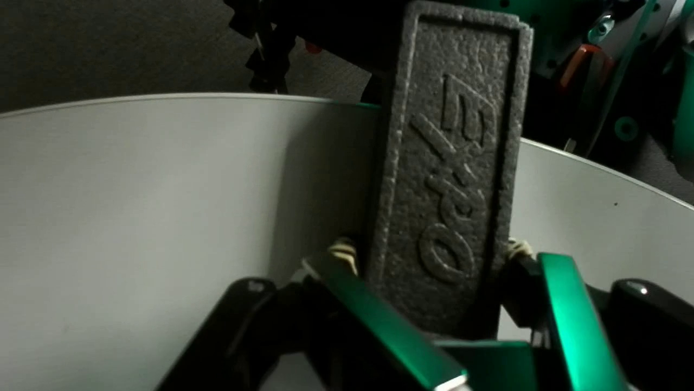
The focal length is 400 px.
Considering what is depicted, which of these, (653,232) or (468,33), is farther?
(653,232)

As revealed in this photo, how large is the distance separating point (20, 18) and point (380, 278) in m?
1.236

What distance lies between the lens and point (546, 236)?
17.2 centimetres

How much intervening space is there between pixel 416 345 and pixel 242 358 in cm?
3.7

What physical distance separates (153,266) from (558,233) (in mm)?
173

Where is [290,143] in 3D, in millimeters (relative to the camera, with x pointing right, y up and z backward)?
(-25, 23, -172)

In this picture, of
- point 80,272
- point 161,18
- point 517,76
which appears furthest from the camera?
point 161,18

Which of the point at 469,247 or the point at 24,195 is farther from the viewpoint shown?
the point at 24,195

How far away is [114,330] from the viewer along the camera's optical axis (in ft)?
0.537

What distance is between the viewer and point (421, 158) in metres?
0.140

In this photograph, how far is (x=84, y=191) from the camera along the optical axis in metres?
0.169

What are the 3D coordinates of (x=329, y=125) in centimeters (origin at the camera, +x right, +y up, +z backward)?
(-0.8, 3.1, -17.3)

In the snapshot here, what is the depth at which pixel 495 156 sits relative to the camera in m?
0.140

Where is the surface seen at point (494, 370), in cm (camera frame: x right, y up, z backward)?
(3.2, -3.7, -8.6)

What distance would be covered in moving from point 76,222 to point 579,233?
0.706 feet

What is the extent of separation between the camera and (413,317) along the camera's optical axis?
0.453 feet

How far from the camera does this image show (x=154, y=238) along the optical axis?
0.167m

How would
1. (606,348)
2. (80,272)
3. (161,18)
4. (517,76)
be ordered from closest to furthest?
1. (606,348)
2. (517,76)
3. (80,272)
4. (161,18)

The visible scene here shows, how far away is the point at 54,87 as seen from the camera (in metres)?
0.952

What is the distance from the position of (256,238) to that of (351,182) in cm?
4.6

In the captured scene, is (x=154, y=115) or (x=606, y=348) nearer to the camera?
(x=606, y=348)

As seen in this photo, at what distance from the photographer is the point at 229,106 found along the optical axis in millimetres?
173
